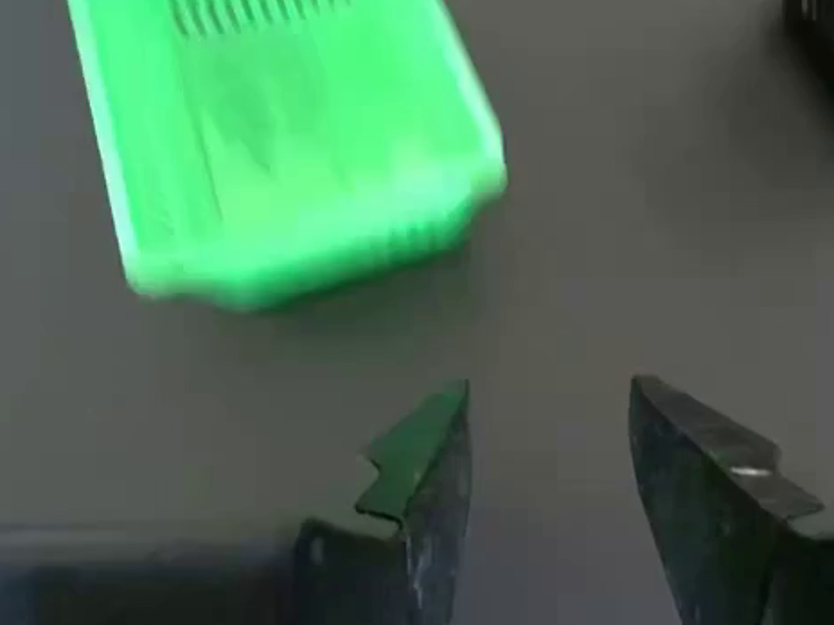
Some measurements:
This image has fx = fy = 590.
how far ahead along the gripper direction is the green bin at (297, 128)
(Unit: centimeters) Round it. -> 16
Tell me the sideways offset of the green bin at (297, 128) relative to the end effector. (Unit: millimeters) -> left: 94
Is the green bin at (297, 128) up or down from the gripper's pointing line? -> up
